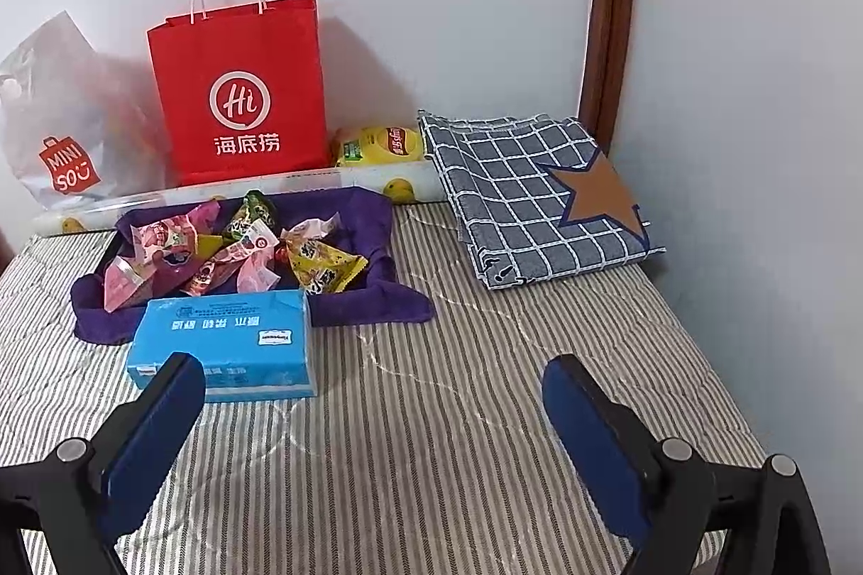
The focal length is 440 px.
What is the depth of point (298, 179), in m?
0.57
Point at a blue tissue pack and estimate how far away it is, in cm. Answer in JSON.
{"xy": [248, 344], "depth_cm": 32.6}
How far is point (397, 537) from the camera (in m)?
0.25
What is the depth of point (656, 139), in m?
0.56
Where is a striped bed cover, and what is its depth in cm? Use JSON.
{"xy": [409, 514], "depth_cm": 26.5}
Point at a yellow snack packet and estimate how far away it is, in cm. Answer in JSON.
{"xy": [323, 270], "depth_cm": 42.1}
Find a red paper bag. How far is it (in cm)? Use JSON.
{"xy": [236, 72], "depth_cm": 51.6}
